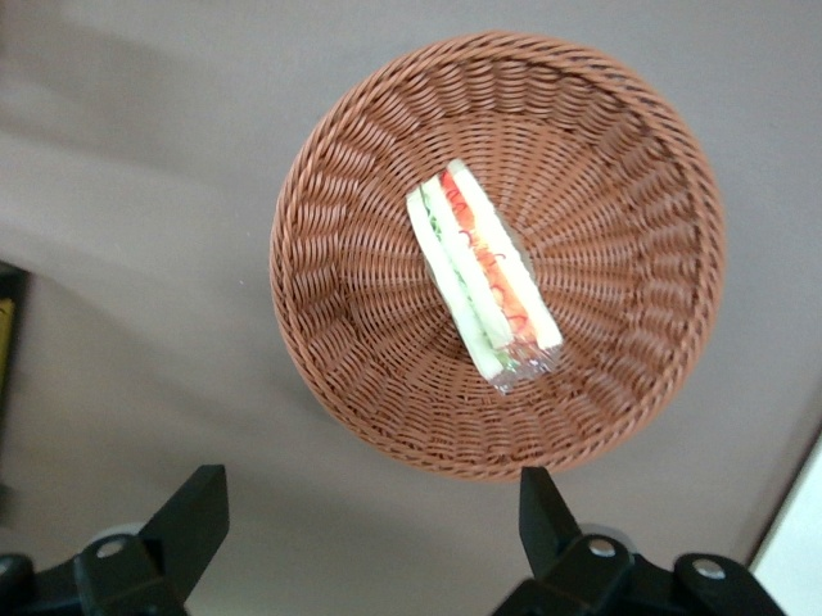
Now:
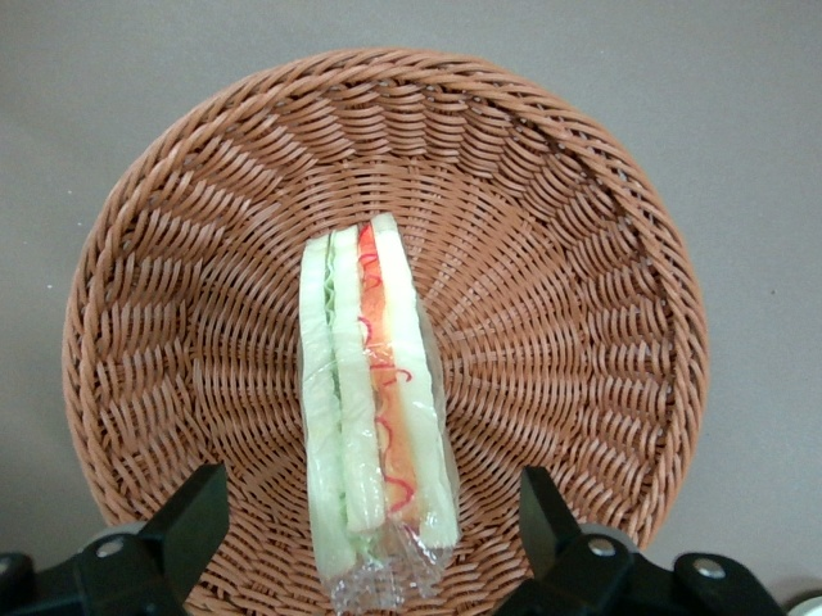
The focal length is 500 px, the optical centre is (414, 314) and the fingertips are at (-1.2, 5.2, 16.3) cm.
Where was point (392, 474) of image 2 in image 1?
[511, 314]
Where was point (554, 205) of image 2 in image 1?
[573, 115]
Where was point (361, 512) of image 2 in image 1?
[499, 337]
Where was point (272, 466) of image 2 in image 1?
[423, 362]
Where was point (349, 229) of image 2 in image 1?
[432, 178]
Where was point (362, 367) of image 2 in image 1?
[472, 261]
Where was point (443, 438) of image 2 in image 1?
[538, 292]
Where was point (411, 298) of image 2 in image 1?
[491, 208]
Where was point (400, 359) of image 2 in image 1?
[494, 248]
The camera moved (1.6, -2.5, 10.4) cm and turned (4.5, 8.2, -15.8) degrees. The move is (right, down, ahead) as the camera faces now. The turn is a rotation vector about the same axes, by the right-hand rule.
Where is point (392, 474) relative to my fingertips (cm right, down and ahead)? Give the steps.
In image 1: (511, 314)
Lens distortion: small
Without the rotation = (511, 314) rotated by (-4.5, -8.2, 15.8) degrees = (430, 369)
Disparity in y = 369 − 474 = -105 px
Pixels from centre = 369 − 314 = 55 px
Depth = (focal length × move down − pixels from centre × move ahead) / disparity = (500 × (-2.5) − 55 × 10.4) / (-105) = (-1250 − 572) / (-105) = -1822 / (-105) = 17.4 cm
Right of the camera = (x − centre x) × depth / focal length = (392 − 414) × 17.4 / 500 = -0.8 cm
Down from the camera = (y − centre y) × depth / focal length = (474 − 314) × 17.4 / 500 = 5.6 cm
From the fingertips = (right, down, depth) − fingertips = (-0.8, 5.6, 17.4) − (-1.2, 5.2, 16.3) = (0.4, 0.4, 1.1) cm
Between the fingers? maybe
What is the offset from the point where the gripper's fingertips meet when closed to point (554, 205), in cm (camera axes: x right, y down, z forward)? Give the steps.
In image 1: (573, 115)
Lens distortion: small, but the shift is too small to rely on once the turn is undone
Depth ≈ 24.8 cm
Right of the camera = (x − centre x) × depth / focal length = (554 − 414) × 24.8 / 500 = 6.9 cm
Down from the camera = (y − centre y) × depth / focal length = (205 − 314) × 24.8 / 500 = -5.4 cm
From the fingertips = (right, down, depth) − fingertips = (6.9, -5.4, 24.8) − (-1.2, 5.2, 16.3) = (8.1, -10.6, 8.5) cm
Between the fingers? no
